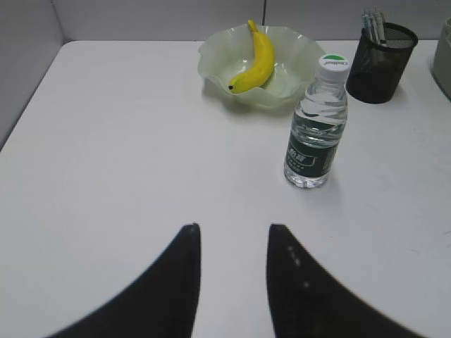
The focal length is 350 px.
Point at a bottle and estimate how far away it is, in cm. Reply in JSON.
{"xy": [316, 134], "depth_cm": 38.4}
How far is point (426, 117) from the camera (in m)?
0.553
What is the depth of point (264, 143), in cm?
50.9
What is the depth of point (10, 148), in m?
0.496
